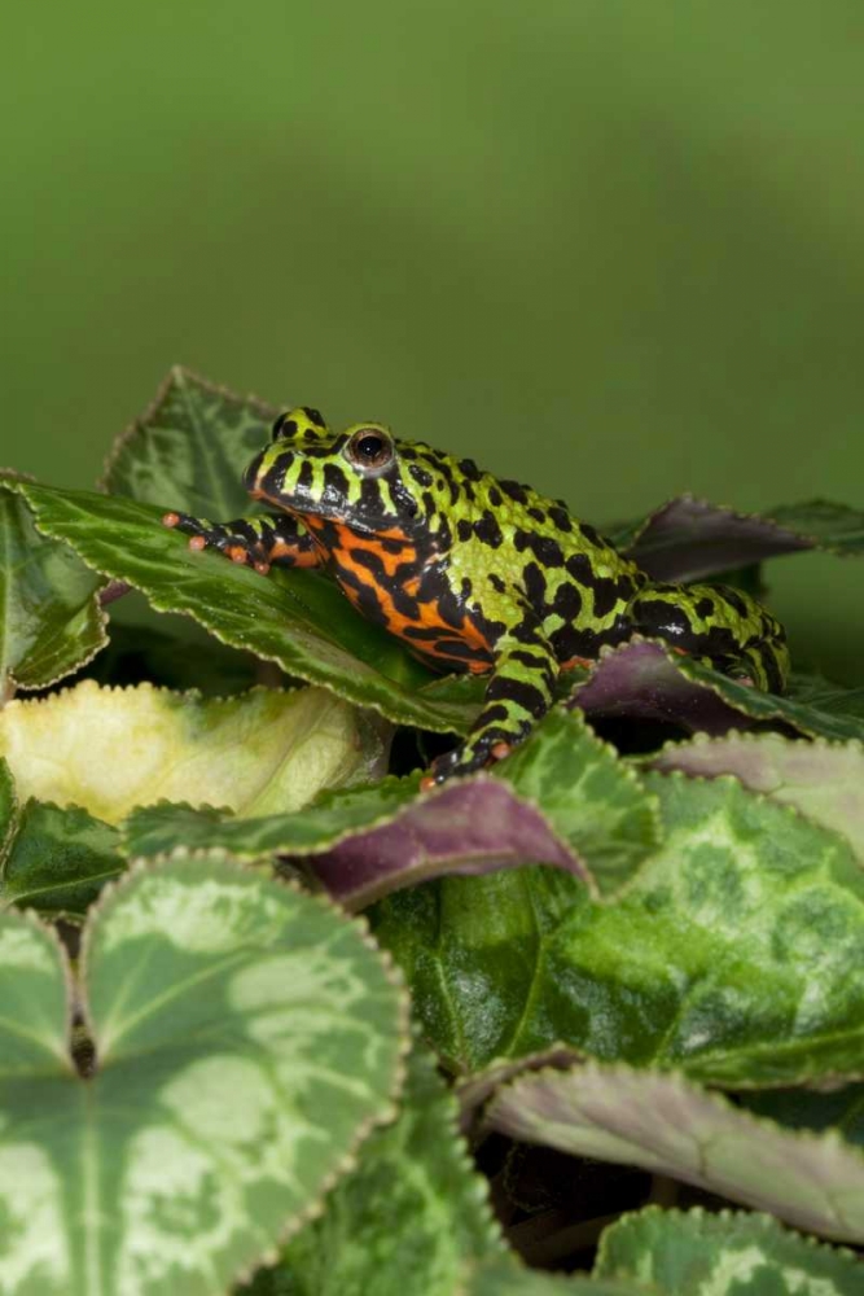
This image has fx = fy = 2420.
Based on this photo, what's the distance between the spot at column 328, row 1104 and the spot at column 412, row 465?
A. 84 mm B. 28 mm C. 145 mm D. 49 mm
A. 84 mm

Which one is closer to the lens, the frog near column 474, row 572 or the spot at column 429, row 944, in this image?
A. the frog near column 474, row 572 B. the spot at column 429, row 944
B. the spot at column 429, row 944

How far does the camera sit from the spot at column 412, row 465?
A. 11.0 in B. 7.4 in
B. 7.4 in

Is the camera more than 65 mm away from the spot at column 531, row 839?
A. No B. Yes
B. Yes

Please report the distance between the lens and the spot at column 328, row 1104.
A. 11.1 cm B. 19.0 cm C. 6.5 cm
A. 11.1 cm

